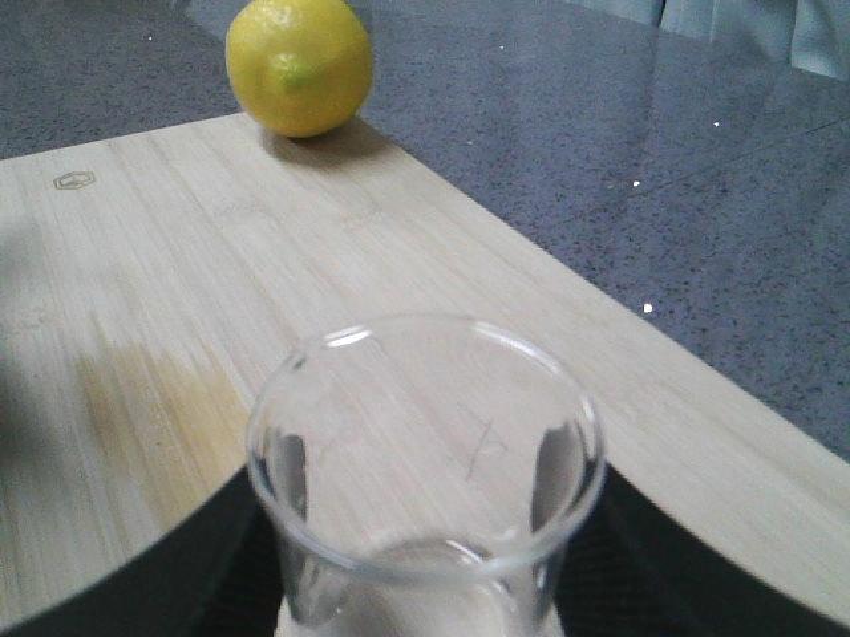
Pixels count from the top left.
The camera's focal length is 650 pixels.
Need the vertical delta between the gripper's pointing axis and the lemon in gripper coordinates. I need it in mm.
=> 73 up
The lemon, left of the hand or right of it?
=> left
Does the TCP fall short of the lemon after 90 millimetres along its heading? Reply YES or NO.
=> YES
